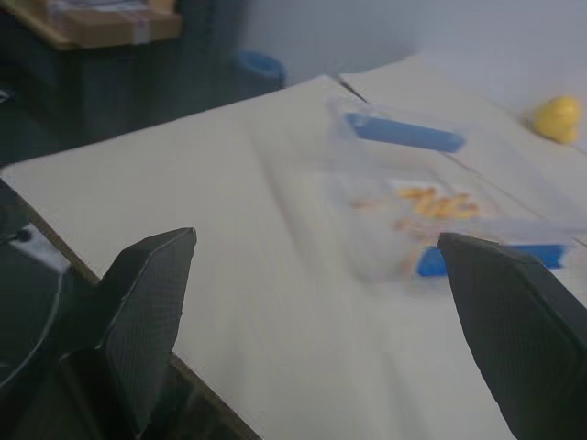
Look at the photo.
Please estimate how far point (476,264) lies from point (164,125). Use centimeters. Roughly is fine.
29
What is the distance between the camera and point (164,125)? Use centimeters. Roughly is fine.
31
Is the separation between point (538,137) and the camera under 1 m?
yep
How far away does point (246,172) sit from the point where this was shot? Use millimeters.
294
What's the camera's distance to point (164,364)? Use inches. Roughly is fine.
3
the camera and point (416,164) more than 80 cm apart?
nope
